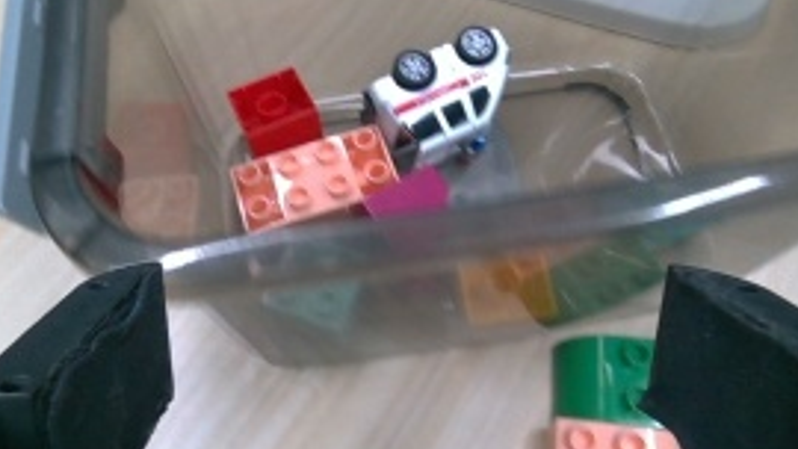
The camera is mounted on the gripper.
Which arrow key, right or left, moves a cursor on this image from the red brick at pixel (276, 107) toward the toy car?
right
Sweeping your eyes across this photo in one direction, from which side, right or left, should you start so that the green brick at pixel (601, 364) is seen before the toy car?
right
If the green brick at pixel (601, 364) started tipping sideways toward the red brick at pixel (276, 107), which side of the green brick at pixel (601, 364), right or left as the camera sees it, would need a brace?
left
